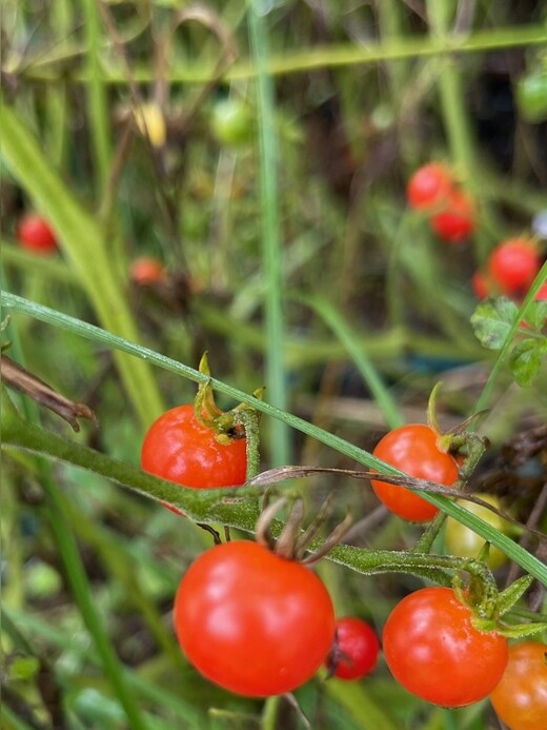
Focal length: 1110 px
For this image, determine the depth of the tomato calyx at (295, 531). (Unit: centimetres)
12.7 centimetres

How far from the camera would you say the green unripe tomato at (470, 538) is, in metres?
0.181 metres

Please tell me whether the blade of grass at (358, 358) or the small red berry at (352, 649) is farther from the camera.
The blade of grass

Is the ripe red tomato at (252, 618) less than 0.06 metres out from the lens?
No

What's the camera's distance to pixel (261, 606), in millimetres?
126 millimetres

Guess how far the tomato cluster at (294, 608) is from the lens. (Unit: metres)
0.126 metres

